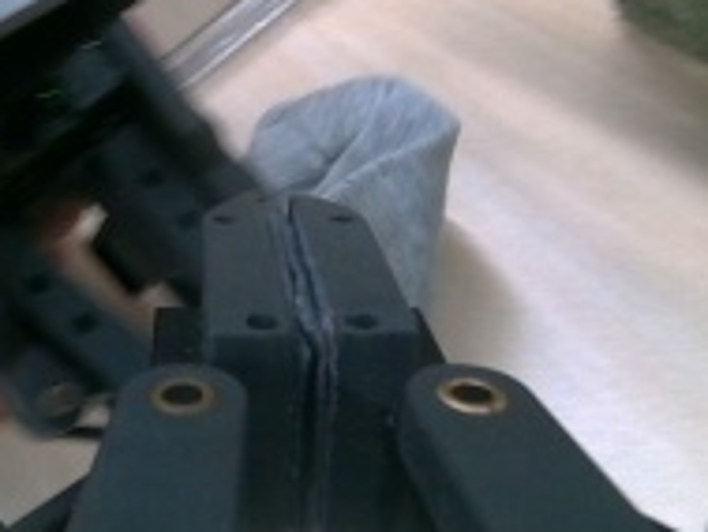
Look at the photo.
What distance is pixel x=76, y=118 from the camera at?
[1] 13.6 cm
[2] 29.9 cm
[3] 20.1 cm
1
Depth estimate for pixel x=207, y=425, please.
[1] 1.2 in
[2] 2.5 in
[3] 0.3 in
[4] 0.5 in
2
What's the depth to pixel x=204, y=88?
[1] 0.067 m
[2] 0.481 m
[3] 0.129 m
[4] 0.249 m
4
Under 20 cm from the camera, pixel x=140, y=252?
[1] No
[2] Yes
2
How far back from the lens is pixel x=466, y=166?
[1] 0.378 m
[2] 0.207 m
2
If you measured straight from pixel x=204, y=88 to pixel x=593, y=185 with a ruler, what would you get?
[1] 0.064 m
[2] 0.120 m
2
